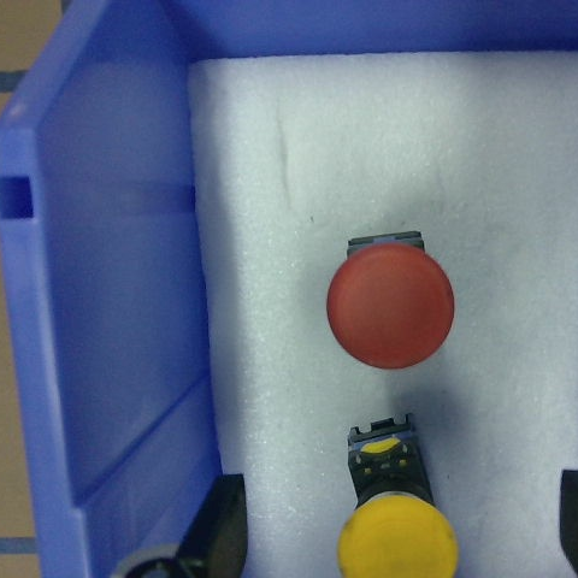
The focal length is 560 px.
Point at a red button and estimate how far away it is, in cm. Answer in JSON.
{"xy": [391, 300], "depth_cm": 16.4}
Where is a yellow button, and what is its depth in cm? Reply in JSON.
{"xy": [396, 536], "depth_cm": 17.6}
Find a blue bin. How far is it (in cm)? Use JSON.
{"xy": [92, 151], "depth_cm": 16.0}
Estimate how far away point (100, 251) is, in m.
0.16
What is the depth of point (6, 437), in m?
0.29
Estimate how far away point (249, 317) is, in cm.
24.6
